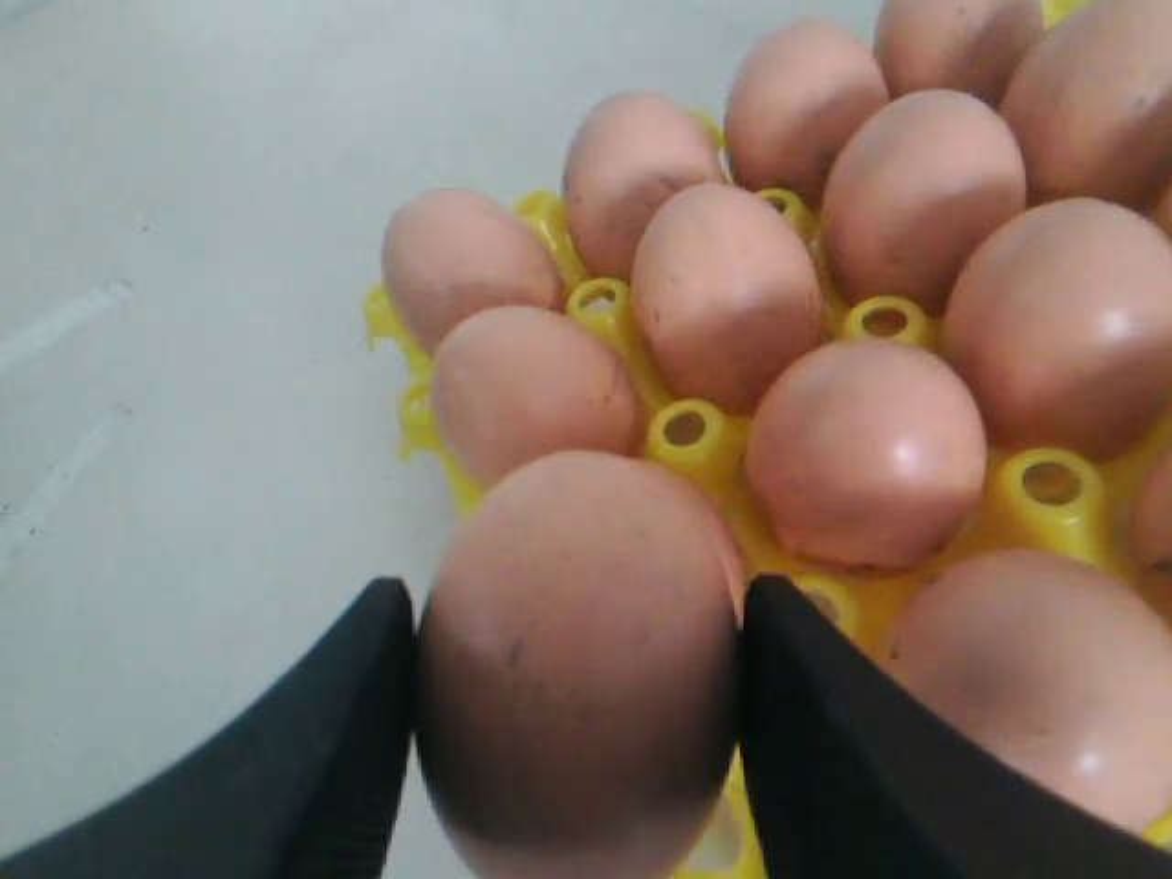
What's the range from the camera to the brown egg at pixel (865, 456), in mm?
151 mm
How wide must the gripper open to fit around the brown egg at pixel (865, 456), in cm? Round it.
4 cm
